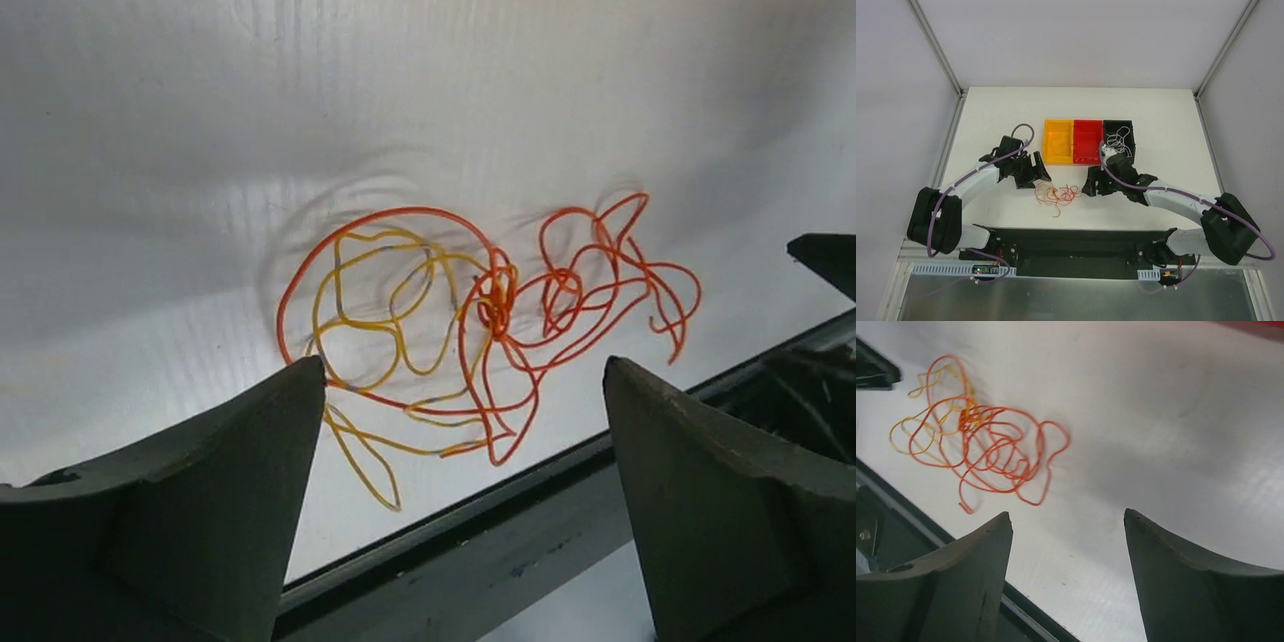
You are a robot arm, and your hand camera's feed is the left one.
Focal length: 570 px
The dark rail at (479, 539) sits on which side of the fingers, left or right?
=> right
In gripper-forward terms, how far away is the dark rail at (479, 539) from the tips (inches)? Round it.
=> 1 inch
